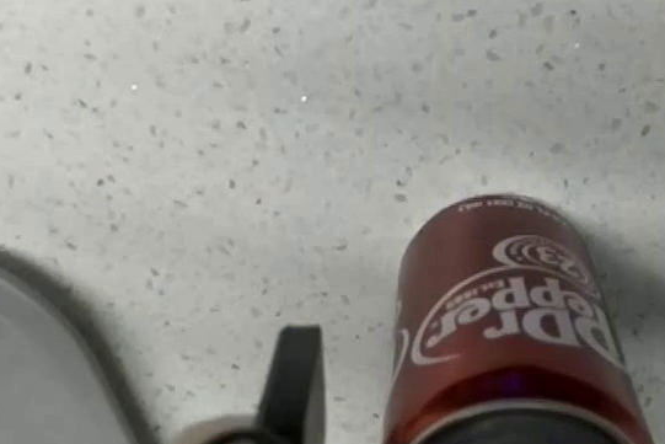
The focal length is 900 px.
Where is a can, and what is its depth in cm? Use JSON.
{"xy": [516, 439], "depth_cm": 16.7}
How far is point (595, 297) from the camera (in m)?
0.218
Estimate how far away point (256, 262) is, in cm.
27.0
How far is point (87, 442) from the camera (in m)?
0.298
